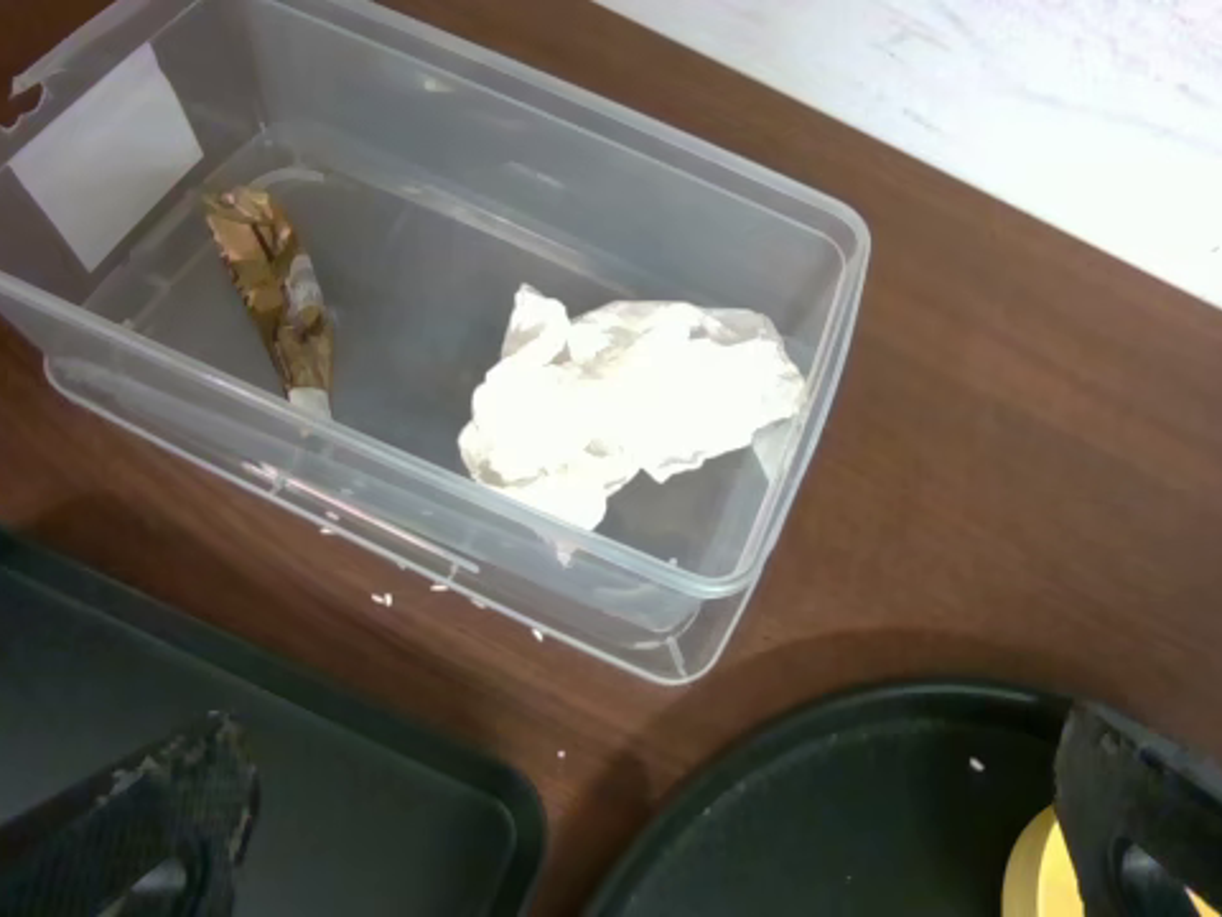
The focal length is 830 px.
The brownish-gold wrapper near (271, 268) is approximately 34 mm in width.
